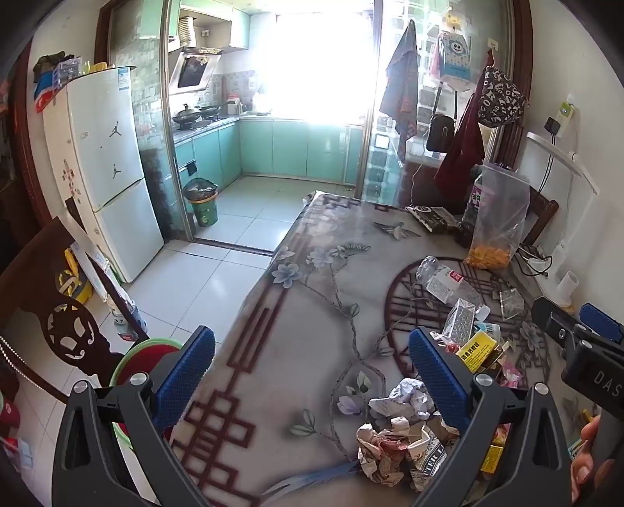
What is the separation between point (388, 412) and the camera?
0.796 feet

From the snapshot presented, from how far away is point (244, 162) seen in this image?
276.5 centimetres

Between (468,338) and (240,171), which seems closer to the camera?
(468,338)

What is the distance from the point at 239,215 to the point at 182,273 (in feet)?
2.661

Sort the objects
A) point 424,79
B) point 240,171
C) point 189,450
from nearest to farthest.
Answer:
point 189,450
point 424,79
point 240,171

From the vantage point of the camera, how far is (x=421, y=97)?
2.807 ft

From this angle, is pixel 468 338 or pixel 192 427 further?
pixel 468 338

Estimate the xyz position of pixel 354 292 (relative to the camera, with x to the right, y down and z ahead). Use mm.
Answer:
(81, 74, 443)

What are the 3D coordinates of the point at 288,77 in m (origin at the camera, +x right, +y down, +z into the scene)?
(-0.298, -2.222, 2.416)

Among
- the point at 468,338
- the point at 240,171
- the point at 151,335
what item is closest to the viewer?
the point at 468,338

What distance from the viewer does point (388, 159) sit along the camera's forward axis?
43.79 inches

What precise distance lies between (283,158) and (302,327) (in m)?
2.605

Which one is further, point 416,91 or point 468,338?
point 416,91

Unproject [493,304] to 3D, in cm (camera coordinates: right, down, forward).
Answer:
(41.5, 11.2, 42.2)

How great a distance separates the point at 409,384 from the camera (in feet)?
0.834

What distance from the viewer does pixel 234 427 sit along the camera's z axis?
0.241 metres

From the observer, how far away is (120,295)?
502mm

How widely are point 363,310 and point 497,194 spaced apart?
1.481 ft

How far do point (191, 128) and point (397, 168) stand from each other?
195.2 centimetres

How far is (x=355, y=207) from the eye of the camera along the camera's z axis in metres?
0.707

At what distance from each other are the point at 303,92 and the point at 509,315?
9.957ft

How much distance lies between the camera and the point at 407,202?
47.10 inches

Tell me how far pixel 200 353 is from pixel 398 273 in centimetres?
46.7
